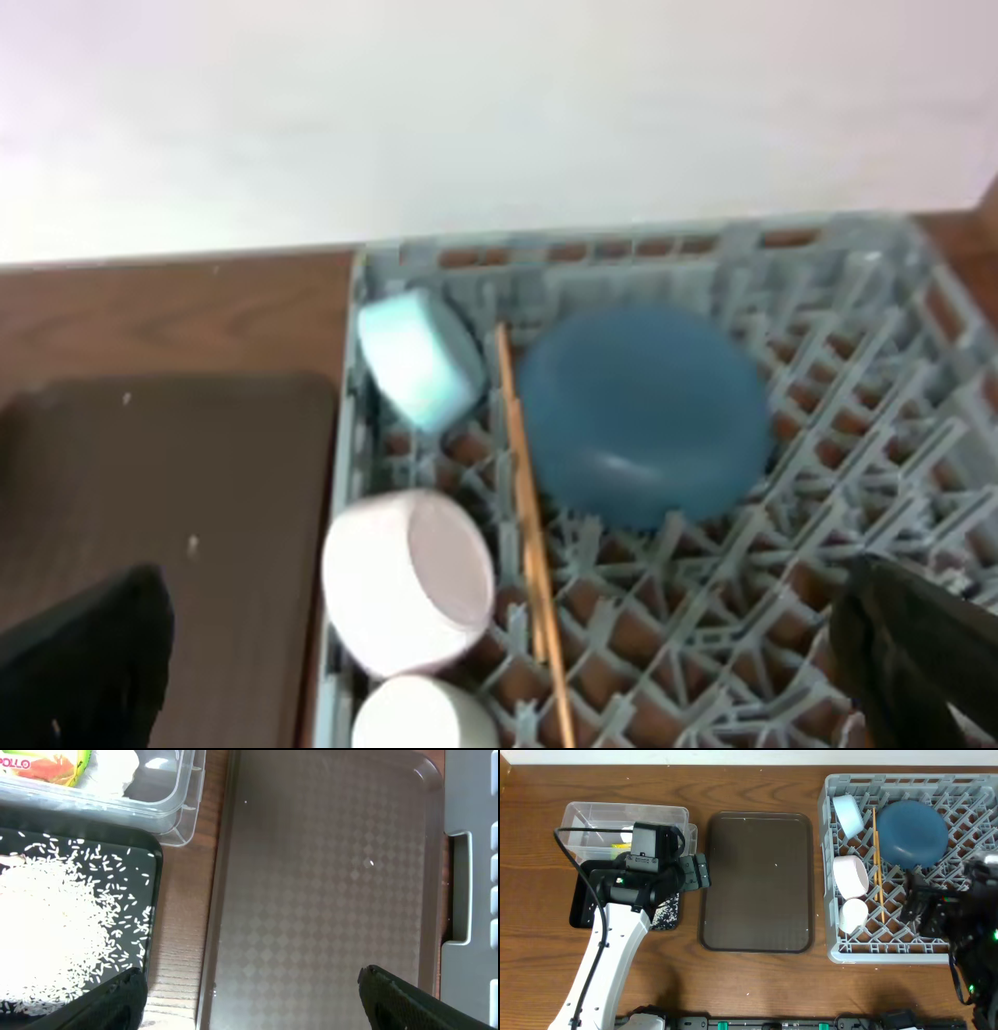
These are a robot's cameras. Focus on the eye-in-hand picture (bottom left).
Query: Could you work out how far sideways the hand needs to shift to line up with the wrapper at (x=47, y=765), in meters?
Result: 0.177 meters to the left to line up with the wrapper at (x=47, y=765).
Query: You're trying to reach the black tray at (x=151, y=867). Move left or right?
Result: I'm going with left.
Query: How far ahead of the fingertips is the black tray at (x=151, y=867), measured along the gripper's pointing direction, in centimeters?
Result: 17.4 centimeters more.
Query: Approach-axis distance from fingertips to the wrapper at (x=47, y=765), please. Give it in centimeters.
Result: Looks like 17.2 centimeters.
